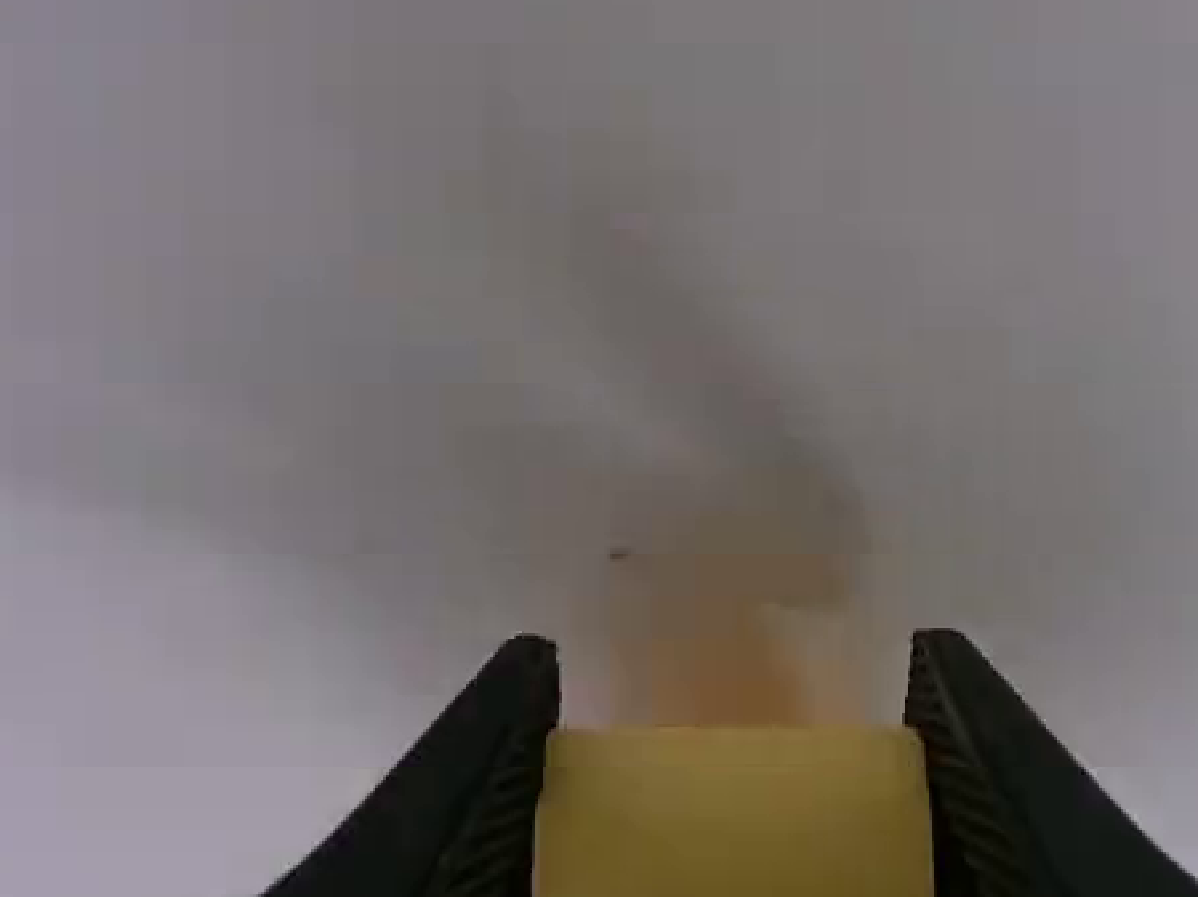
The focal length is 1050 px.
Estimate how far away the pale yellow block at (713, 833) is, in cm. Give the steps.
Actual size: about 3.2 cm
Opposite edges: (539, 833), (930, 833)
Size in the image = 930 - 539 = 391 px
Distance = focal length * actual size / size in the image = 1050 * 3.2 / 391 = 8.6 cm
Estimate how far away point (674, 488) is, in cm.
9.9
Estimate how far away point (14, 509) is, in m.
0.101
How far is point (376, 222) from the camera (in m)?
0.086
